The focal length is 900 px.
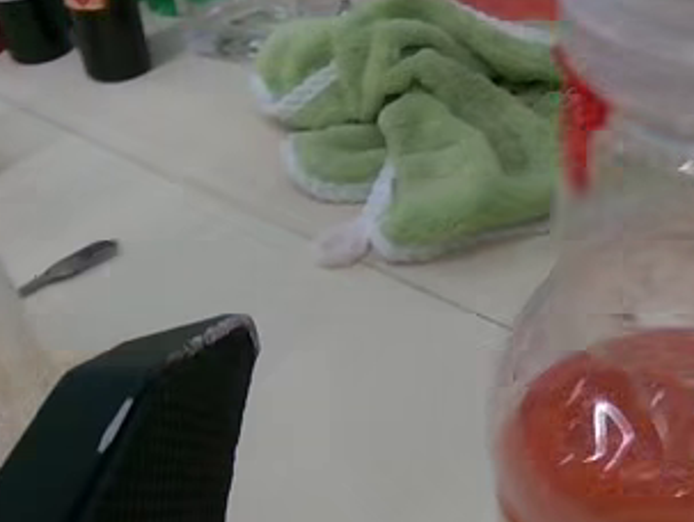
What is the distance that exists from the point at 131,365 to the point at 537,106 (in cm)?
34.2

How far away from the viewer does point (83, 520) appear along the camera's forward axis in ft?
0.210

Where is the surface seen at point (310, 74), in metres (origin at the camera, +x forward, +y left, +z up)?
(0.462, 0.018, 0.094)

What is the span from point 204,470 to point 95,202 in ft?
1.224

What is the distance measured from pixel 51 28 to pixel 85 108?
8.2cm

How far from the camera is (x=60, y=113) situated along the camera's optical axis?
0.522 meters

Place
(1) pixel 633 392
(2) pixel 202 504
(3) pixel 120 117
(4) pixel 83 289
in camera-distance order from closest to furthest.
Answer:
(2) pixel 202 504, (1) pixel 633 392, (4) pixel 83 289, (3) pixel 120 117

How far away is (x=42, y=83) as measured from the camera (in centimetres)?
55.5

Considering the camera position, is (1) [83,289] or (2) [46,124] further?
(2) [46,124]

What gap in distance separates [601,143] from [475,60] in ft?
1.043

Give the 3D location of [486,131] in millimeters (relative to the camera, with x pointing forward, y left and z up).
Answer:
(382, -60, 55)

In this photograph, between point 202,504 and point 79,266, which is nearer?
point 202,504

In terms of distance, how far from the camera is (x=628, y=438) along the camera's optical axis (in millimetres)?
119

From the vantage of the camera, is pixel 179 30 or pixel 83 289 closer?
pixel 83 289

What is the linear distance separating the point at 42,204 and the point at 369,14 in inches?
7.00

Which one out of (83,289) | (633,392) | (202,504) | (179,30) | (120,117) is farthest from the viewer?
(179,30)

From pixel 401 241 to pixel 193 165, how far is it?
0.145 m

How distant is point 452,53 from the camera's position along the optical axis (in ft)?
1.322

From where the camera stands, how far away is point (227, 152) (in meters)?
0.463

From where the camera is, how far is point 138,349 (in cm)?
8.4

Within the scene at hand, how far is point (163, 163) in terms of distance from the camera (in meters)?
0.463

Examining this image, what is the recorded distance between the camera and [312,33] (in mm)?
468

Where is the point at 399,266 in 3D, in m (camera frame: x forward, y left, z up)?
(0.364, -0.022, -0.002)
